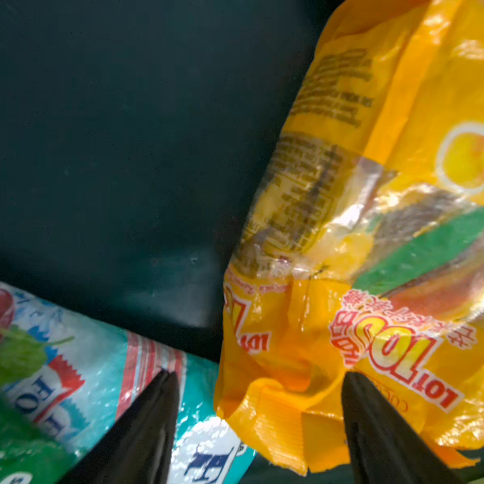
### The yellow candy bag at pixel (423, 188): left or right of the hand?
The yellow candy bag at pixel (423, 188)? right.

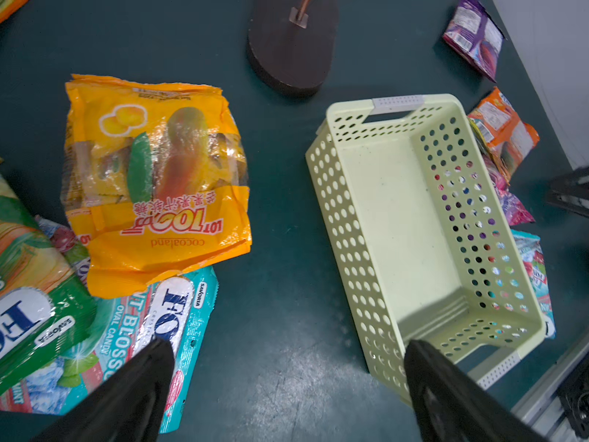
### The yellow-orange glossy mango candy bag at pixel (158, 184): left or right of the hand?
The yellow-orange glossy mango candy bag at pixel (158, 184)? left.

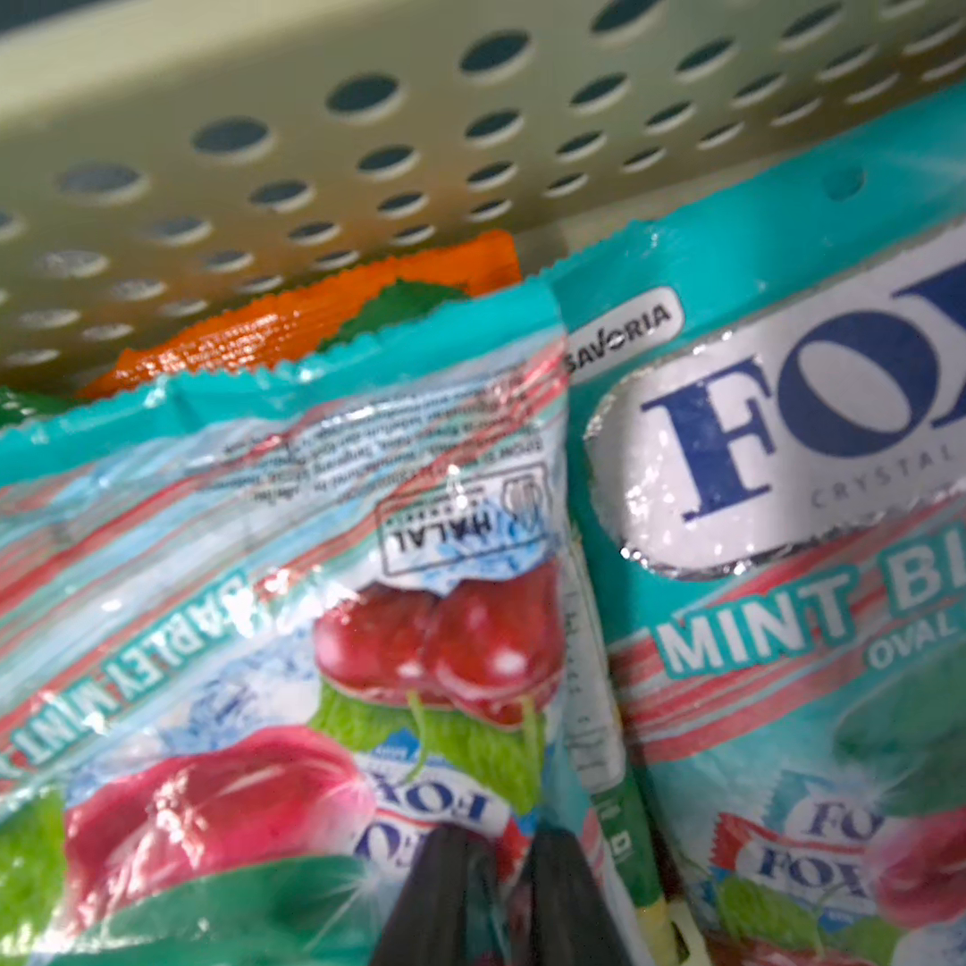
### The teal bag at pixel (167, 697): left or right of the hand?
The teal bag at pixel (167, 697)? left.

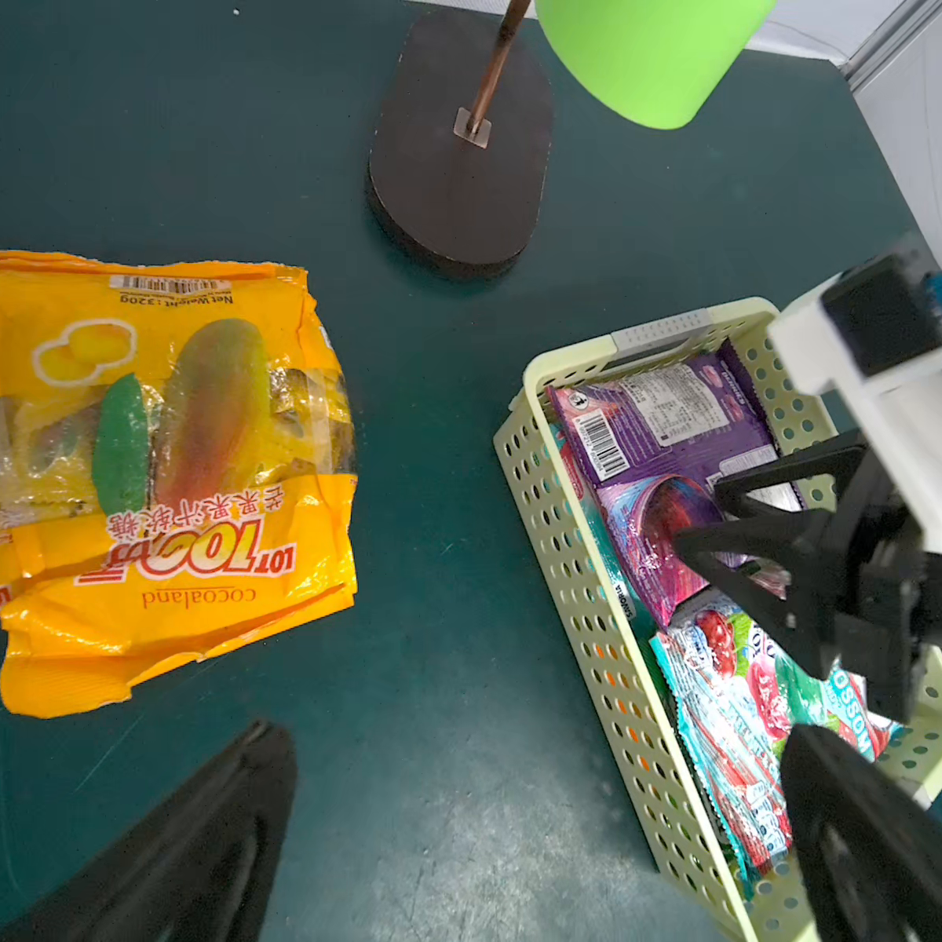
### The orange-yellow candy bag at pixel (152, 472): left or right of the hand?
The orange-yellow candy bag at pixel (152, 472)? left.

